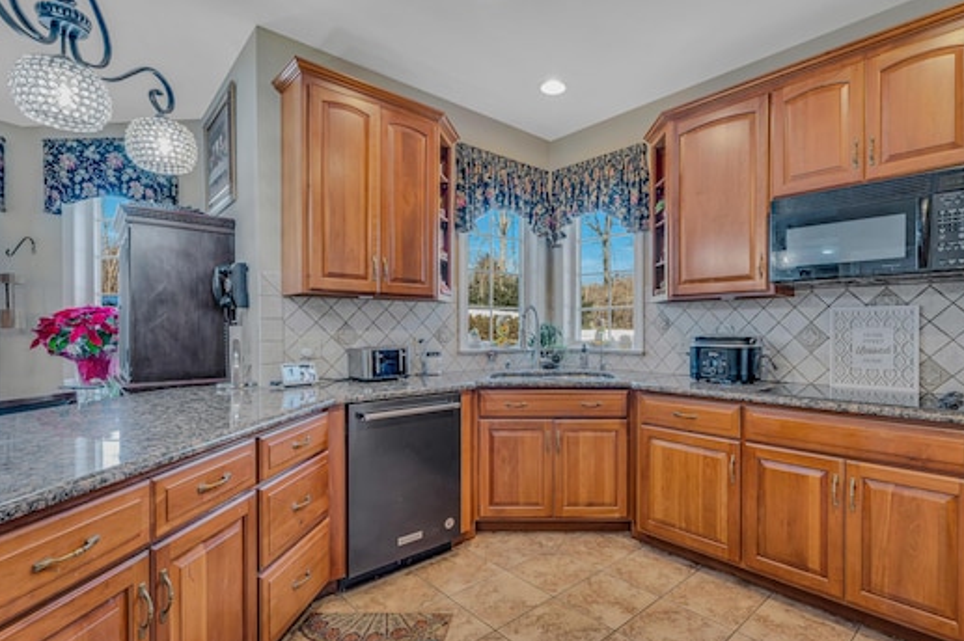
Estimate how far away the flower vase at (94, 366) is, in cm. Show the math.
Opposite edges: (77, 373), (115, 363)
True span ≈ 20.0 cm
Span in pixels = sqrt((115 - 77)^2 + (373 - 363)^2) = 39 px
Focal length ≈ 490 px
Distance from the camera = focal length * true span / span in pixels = 490 * 20.0 / 39 = 251.3 cm
